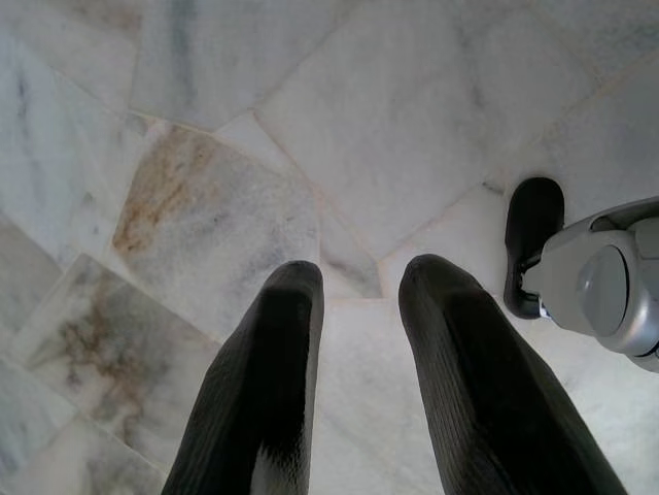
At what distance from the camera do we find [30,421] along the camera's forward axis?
0.954 meters

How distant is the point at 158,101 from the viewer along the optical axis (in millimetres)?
747

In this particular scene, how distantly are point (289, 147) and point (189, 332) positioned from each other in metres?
0.394

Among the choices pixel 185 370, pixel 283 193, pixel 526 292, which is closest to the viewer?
pixel 526 292

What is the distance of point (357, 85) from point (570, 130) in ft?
1.030

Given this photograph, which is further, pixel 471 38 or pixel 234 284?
pixel 234 284

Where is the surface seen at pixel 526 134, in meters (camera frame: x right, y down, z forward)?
(0.277, -0.159, 0.600)

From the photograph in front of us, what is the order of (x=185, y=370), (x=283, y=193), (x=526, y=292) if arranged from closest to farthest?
(x=526, y=292), (x=283, y=193), (x=185, y=370)

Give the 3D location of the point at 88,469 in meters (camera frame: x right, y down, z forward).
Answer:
(-0.541, 0.495, 0.923)

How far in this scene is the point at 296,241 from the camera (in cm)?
70.9

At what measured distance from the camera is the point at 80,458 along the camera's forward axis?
924 mm

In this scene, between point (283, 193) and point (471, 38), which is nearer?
point (471, 38)

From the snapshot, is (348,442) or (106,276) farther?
(106,276)

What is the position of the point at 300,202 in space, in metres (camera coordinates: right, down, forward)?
(-0.054, -0.071, 0.699)

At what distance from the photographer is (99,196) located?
0.813 meters

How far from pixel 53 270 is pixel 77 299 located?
0.274 feet

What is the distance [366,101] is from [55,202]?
0.662 metres

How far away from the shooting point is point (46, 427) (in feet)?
3.089

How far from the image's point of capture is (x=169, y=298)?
0.796m

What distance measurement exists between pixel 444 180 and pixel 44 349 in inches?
35.54

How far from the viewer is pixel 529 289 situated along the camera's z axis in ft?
1.838

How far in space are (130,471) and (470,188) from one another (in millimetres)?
892

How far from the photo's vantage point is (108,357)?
2.827 feet
